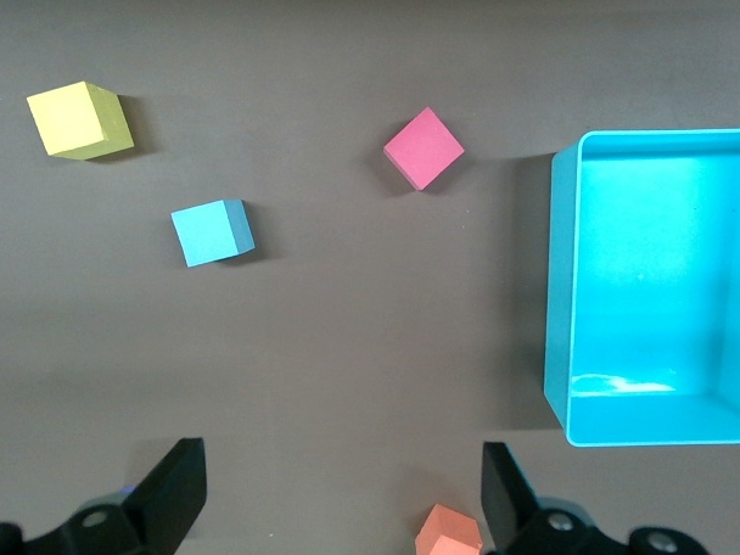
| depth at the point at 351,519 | 24.4 inches |
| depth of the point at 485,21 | 20.3 inches |
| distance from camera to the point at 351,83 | 20.9 inches |
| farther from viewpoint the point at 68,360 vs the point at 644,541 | the point at 68,360 |
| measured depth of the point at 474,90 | 20.8 inches |
